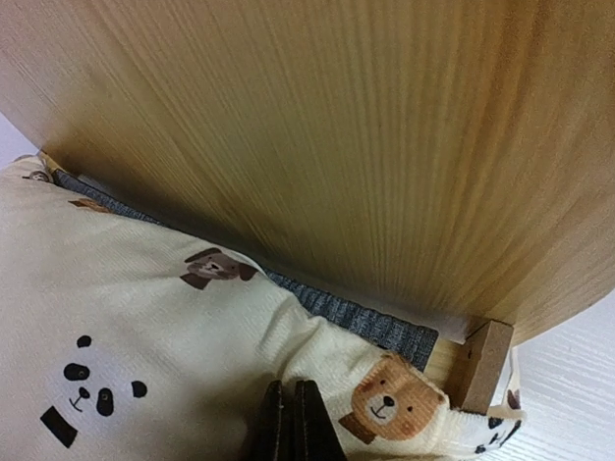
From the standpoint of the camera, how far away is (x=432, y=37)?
3.3 cm

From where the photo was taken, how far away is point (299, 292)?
0.140m

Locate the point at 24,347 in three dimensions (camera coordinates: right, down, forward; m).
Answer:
(-0.095, 0.040, 0.079)

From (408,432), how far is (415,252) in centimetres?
5.0

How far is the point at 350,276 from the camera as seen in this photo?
0.406ft

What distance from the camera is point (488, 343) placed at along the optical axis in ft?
0.322

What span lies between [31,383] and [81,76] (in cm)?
9.7

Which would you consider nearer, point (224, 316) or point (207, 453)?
point (207, 453)

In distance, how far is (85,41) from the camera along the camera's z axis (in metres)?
0.059

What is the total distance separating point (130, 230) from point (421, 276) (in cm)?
11.6

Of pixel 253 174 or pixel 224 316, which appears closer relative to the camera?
pixel 253 174

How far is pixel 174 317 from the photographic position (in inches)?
4.04

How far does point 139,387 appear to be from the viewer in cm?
8.4

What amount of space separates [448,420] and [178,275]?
4.03 inches

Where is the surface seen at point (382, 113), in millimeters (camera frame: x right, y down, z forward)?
(11, -18, 47)

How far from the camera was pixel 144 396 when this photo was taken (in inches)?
3.26

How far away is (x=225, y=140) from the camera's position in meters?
0.075

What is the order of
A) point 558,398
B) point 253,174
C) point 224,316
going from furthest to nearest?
point 558,398, point 224,316, point 253,174

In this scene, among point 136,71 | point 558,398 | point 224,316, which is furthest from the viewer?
point 558,398

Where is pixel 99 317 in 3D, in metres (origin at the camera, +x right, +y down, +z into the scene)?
(-0.071, 0.030, 0.097)

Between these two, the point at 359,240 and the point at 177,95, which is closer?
the point at 177,95

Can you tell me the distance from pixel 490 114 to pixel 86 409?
119 millimetres

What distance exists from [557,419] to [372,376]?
0.545 ft
